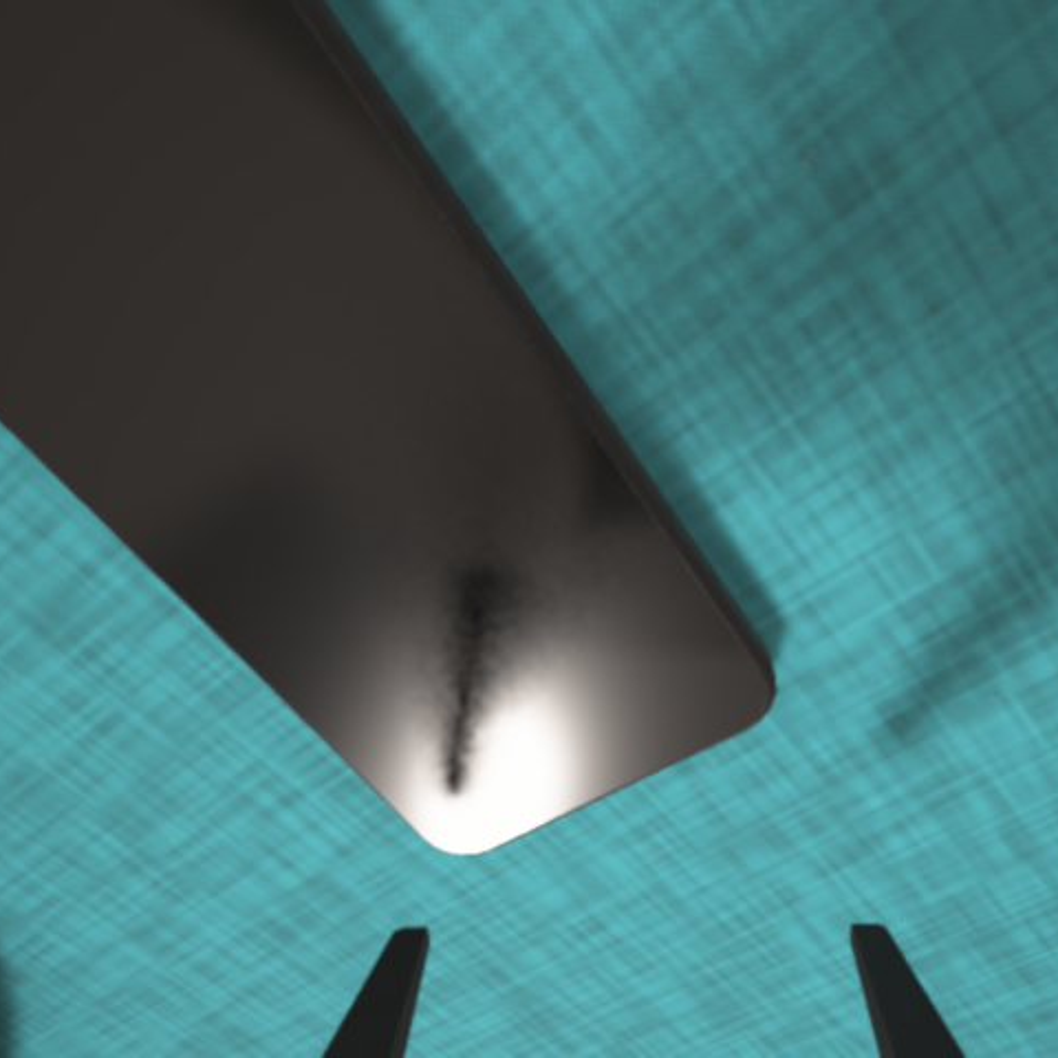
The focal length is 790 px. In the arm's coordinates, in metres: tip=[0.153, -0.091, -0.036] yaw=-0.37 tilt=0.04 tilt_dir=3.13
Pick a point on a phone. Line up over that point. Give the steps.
Phone: pixel (314, 402)
Spot straight below the gripper: (641, 826)
Gap right in the picture ~ -0.045 m
Gap up in the picture ~ 0.089 m
Picture right, in the arm's axes = (cos(yaw), sin(yaw)) = (cos(-0.37), sin(-0.37)) = (0.932, -0.362)
Picture up, in the arm's axes = (-sin(yaw), cos(yaw)) = (0.362, 0.932)
Move = gap right * picture right + gap up * picture up = -0.045 * (0.932, -0.362) + 0.089 * (0.362, 0.932) = (-0.010, 0.099) m
Target = tip + move = (0.153, -0.091) + (-0.010, 0.099) = (0.143, 0.008) m
Distance to move = sqrt((-0.010)**2 + 0.099**2) = 0.100 m
Already lined up (within 0.02 m)? 0.100 >= 0.02, so no
